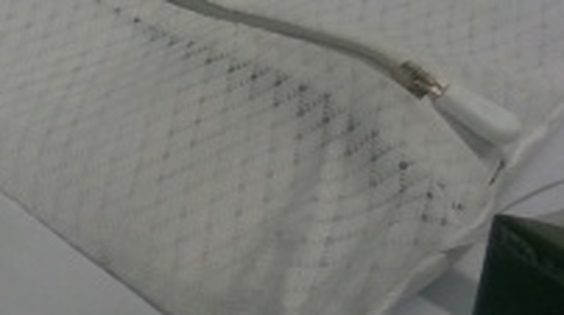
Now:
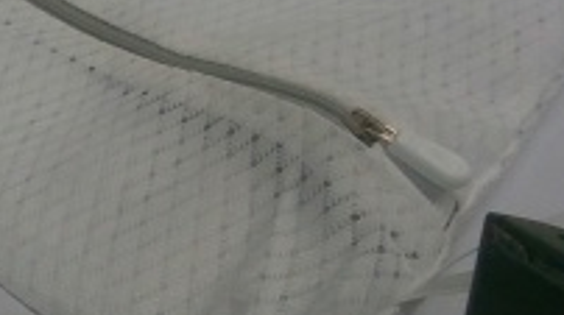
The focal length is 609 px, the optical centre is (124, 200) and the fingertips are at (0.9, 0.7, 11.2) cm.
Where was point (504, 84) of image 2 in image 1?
[553, 47]
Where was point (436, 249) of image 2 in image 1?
[482, 202]
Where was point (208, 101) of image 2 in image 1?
[255, 52]
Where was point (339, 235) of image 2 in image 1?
[387, 182]
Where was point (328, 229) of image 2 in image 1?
[375, 177]
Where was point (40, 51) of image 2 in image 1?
[85, 1]
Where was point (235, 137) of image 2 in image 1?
[282, 87]
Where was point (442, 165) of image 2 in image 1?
[491, 119]
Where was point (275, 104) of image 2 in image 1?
[323, 56]
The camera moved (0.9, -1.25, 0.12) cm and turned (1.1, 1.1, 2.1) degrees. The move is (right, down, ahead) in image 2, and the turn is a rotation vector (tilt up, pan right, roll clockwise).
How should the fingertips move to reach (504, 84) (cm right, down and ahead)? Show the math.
In image 1: (553, 47)
Lens distortion: small
With the camera's turn undone = (553, 47) rotated by (-1.1, -1.1, -2.1) degrees = (528, 46)
Shift in y = 46 - 84 = -38 px
Pixels from centre = 46 - 200 = -154 px
Depth = (focal length × move down - pixels from centre × move ahead) / shift = (609 × (-1.25) - (-154) × 0.12) / (-38) = (-761.25 - (-18.48)) / (-38) = -742.77 / (-38) = 19.5 cm
Right of the camera ≈ 12.3 cm
Down from the camera ≈ -3.8 cm
Offset = (right, down, depth) - fingertips = (12.3, -3.8, 19.5) - (0.9, 0.7, 11.2) = (11.4, -4.5, 8.3) cm
Between the fingers? no
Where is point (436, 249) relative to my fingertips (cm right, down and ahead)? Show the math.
In image 1: (482, 202)
Lens distortion: small
With the camera's turn undone = (482, 202) rotated by (-1.1, -1.1, -2.1) degrees = (467, 201)
Shift in y = 201 - 249 = -48 px
Pixels from centre = 201 - 200 = 1 px
Depth = (focal length × move down - pixels from centre × move ahead) / shift = (609 × (-1.25) - 1 × 0.12) / (-48) = (-761.25 - 0.12) / (-48) = -761.37 / (-48) = 15.9 cm
Right of the camera = (x - centre x) × depth / focal length = (436 - 124) × 15.9 / 609 = 8.1 cm
Down from the camera = (y - centre y) × depth / focal length = (249 - 200) × 15.9 / 609 = 1.3 cm
Offset = (right, down, depth) - fingertips = (8.1, 1.3, 15.9) - (0.9, 0.7, 11.2) = (7.2, 0.6, 4.7) cm
Between the fingers? no
